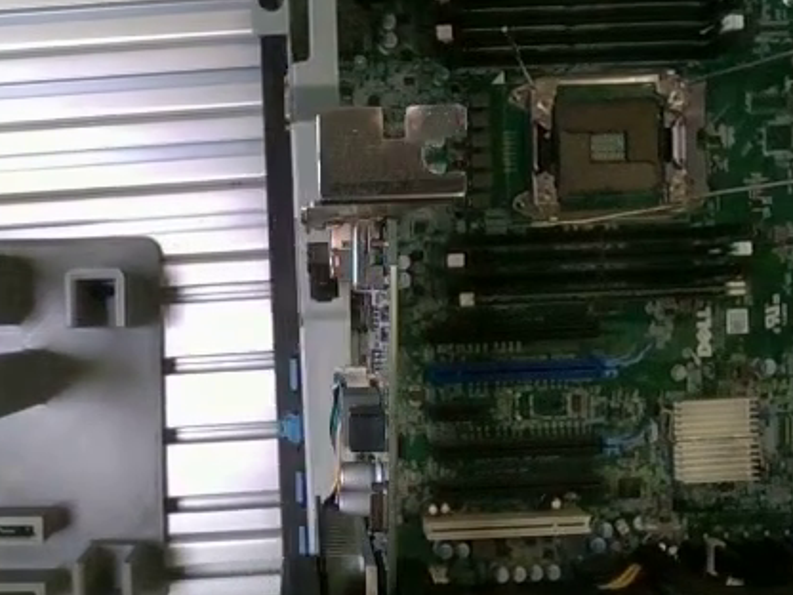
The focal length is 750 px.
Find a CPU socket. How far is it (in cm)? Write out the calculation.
Pixel: (614, 134)
Opposite edges: (532, 148), (696, 143)
Size in the image = √((696 − 532)² + (148 − 143)²) = 164 px
Physical size ≈ 8.3 cm
Depth = focal length × physical size ÷ size in the image = 750 × 8.3 ÷ 164 = 38.0 cm
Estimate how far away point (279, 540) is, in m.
0.424
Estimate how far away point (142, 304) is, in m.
0.409
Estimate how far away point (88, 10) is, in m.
0.413
